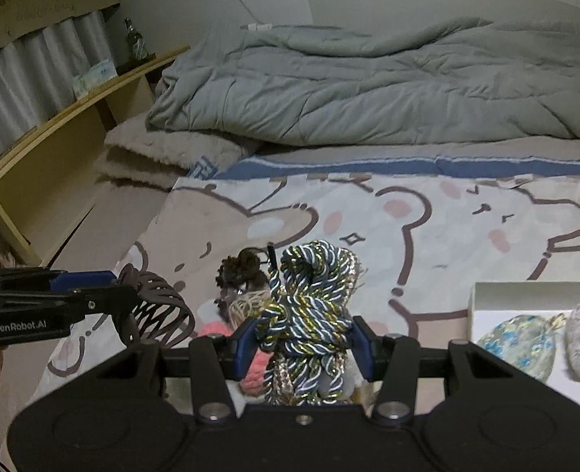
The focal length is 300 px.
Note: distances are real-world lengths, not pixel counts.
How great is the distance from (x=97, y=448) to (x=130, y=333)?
0.177m

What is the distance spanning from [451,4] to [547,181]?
832 millimetres

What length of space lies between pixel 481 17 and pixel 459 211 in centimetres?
91.0

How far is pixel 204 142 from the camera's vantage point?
72.5 cm

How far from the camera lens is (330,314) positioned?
131 mm

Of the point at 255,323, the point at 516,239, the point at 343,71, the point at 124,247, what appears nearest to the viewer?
the point at 255,323

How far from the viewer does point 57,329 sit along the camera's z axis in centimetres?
12.7

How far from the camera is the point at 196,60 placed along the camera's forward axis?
837 millimetres

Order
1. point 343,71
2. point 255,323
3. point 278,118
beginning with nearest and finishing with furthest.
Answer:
point 255,323 < point 278,118 < point 343,71

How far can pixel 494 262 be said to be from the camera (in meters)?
0.339

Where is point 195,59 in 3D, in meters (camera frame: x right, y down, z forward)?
(-0.313, -0.572, 0.838)

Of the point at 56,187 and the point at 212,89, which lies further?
the point at 56,187

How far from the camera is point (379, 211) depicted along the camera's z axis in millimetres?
468

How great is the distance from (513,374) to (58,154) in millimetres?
1179

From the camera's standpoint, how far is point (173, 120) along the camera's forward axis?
2.272ft

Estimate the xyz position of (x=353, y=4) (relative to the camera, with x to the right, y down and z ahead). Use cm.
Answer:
(22.0, -86.1, 87.4)

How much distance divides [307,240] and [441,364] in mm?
388

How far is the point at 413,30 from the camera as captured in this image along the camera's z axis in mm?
767

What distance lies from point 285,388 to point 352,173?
47.4 cm

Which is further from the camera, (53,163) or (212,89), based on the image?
(53,163)

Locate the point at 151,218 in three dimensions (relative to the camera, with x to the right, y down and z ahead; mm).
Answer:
(-336, -45, 683)

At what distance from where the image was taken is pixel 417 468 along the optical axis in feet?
0.119
